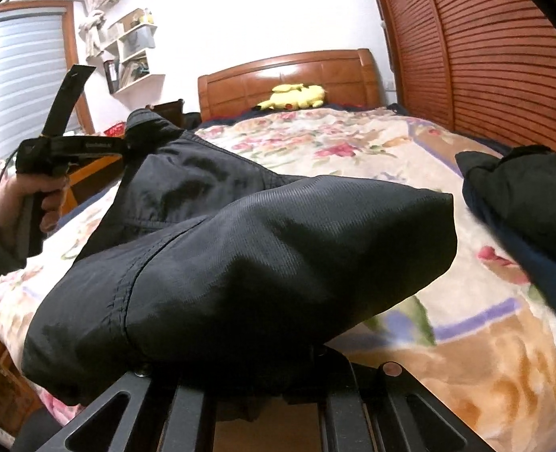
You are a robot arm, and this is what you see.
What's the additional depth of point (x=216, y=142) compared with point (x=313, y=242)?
~46.8 inches.
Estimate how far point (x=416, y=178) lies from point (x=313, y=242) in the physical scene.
~17.7 inches.
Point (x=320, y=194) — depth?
~3.0 inches.
